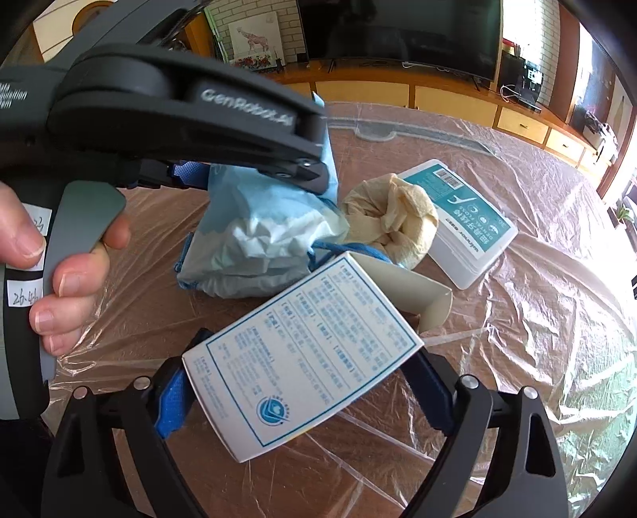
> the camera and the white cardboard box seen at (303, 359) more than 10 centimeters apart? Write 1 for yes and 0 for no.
0
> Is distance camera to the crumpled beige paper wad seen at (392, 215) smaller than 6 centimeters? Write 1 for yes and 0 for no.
0
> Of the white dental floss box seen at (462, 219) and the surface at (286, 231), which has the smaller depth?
the surface at (286, 231)
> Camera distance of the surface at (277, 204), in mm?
Looks like 105 millimeters.
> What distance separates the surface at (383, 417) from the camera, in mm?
Somewhere near 101 millimeters.
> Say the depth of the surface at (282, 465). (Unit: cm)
Roughly 9.5 centimeters.
